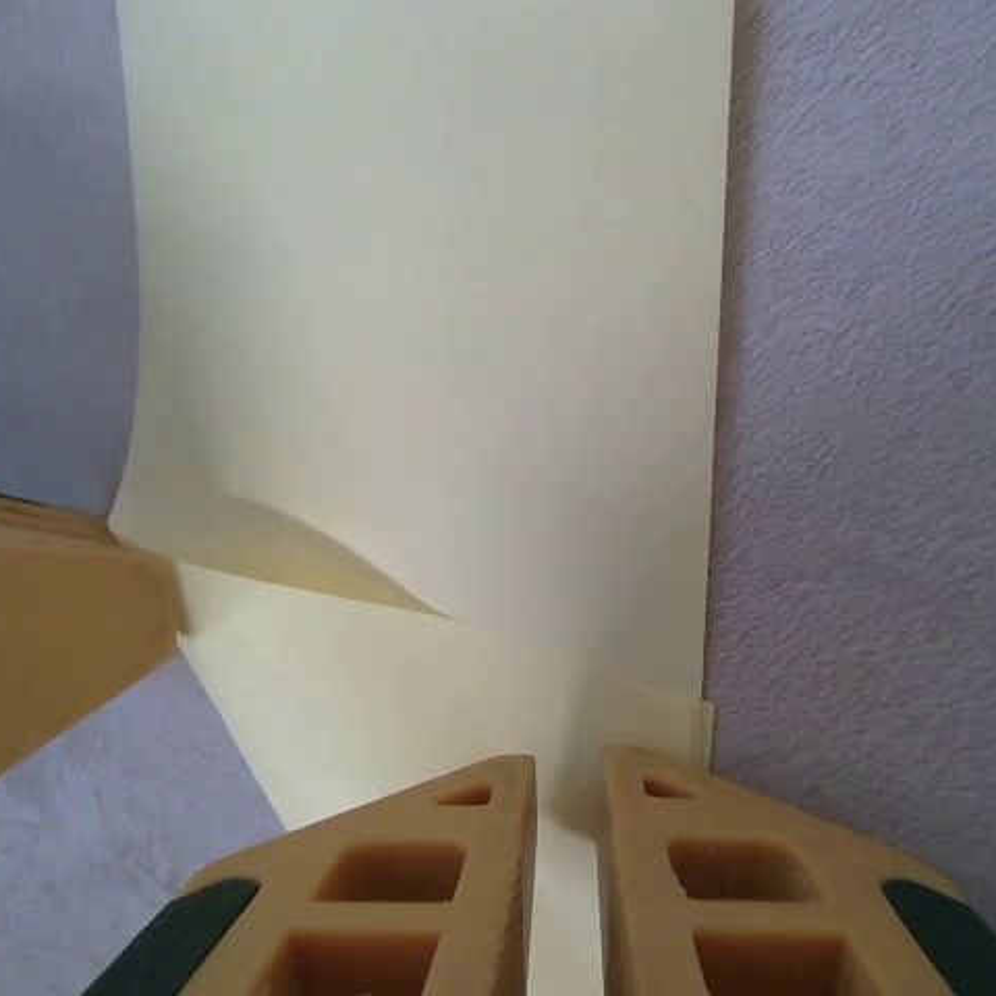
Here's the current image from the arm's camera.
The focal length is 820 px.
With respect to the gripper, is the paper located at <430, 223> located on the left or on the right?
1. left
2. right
1
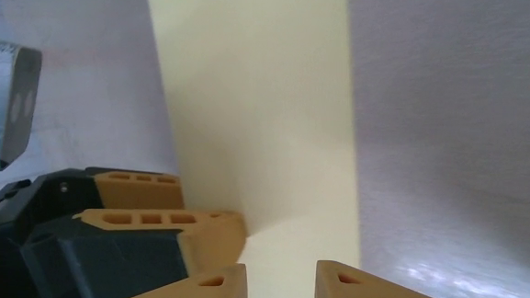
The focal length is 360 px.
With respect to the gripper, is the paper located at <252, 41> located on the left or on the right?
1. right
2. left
2
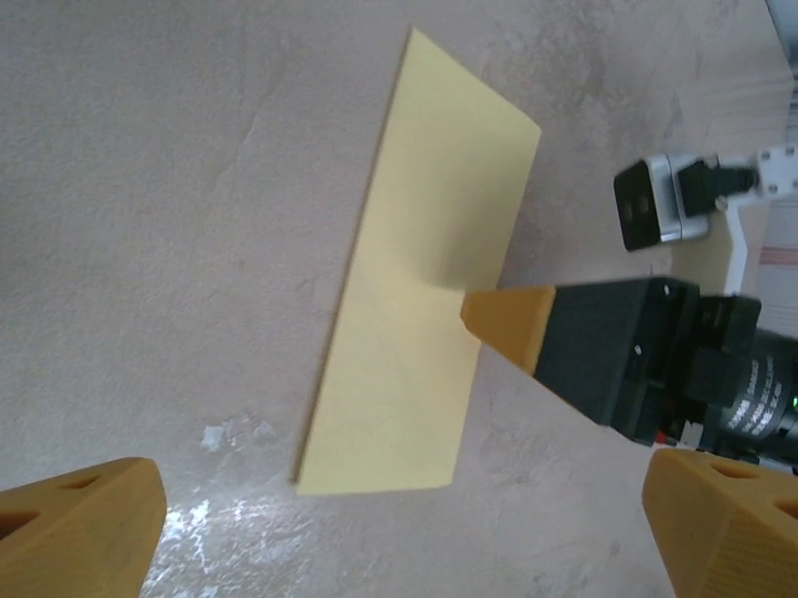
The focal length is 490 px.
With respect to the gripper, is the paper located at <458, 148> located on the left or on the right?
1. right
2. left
1
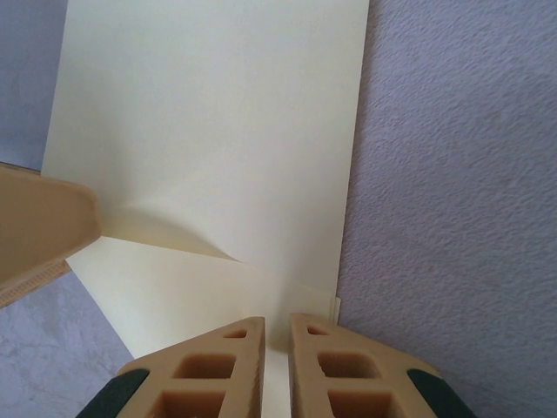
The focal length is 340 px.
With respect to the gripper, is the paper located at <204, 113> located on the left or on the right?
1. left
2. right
1
